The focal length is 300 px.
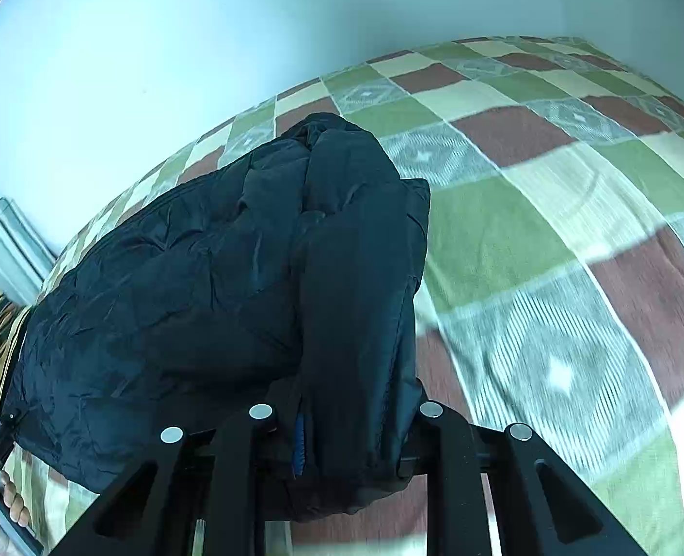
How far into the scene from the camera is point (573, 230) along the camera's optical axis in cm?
12.7

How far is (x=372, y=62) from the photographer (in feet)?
1.368

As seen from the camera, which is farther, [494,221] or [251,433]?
[494,221]

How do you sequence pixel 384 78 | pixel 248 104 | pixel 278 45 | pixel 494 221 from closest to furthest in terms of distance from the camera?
1. pixel 494 221
2. pixel 384 78
3. pixel 278 45
4. pixel 248 104

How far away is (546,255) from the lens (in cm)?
12.7

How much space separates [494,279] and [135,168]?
0.760 meters

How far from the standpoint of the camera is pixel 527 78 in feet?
0.774

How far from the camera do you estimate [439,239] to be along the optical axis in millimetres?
159

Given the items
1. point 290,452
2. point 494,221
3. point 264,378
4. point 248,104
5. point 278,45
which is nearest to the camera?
point 290,452

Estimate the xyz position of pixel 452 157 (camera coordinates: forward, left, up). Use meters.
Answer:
(0.196, -0.081, 0.088)

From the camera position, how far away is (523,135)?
0.184m

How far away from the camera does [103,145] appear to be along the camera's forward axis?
1.587 feet

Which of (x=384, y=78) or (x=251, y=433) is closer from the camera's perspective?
(x=251, y=433)

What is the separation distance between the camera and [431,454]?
0.212 ft

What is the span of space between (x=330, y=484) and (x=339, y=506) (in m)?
0.012

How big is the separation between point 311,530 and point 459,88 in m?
0.378

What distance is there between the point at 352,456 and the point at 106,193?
2.815ft

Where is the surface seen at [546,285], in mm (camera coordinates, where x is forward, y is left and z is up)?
(119, -98, -4)

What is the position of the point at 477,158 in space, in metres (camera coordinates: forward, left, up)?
(0.187, -0.097, 0.086)

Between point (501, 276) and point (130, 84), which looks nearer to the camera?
point (501, 276)

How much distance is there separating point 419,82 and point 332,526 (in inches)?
16.07

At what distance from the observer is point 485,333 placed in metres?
0.119

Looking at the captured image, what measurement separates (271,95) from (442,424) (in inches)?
23.23
